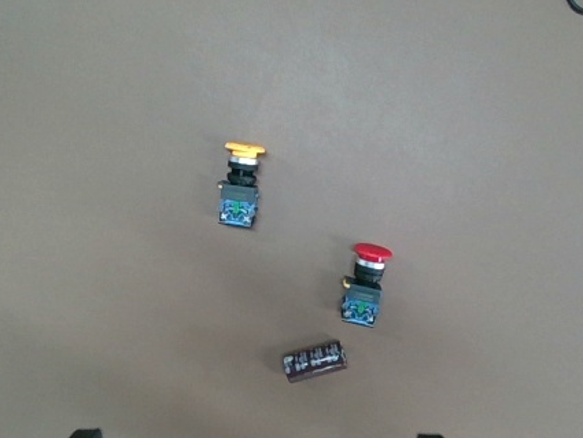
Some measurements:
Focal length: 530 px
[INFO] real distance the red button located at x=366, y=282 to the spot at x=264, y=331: 4.8 inches
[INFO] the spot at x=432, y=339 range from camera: 21.3 inches
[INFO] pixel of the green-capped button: not visible
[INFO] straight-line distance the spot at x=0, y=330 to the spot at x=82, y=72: 11.4 inches
